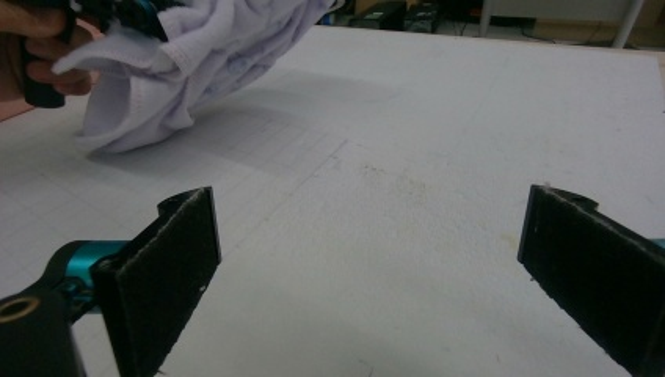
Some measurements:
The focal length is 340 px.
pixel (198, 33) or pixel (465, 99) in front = Pixel (198, 33).
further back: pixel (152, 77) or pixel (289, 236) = Pixel (152, 77).
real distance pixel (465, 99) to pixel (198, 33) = 21.5cm.
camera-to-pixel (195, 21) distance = 22.3cm.
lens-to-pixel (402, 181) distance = 21.5cm.
